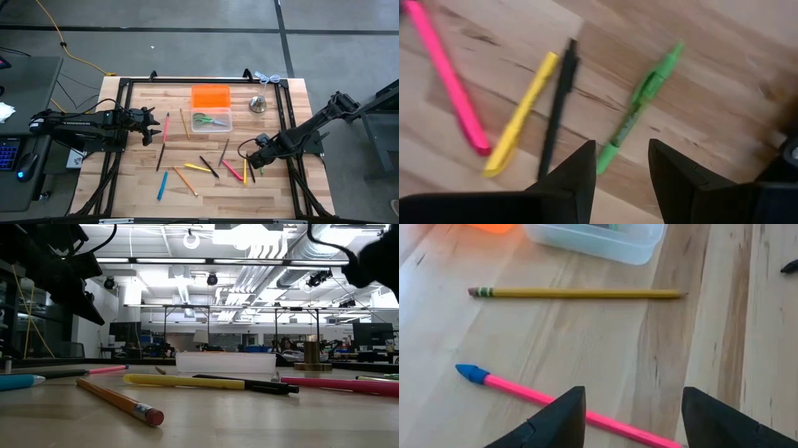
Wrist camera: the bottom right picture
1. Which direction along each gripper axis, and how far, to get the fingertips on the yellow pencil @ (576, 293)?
Head 4.2 centimetres left, 2.1 centimetres up and 15.1 centimetres forward.
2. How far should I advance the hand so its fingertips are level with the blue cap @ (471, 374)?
About 8.9 centimetres.
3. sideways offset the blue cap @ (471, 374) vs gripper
Probably 11.2 centimetres left.
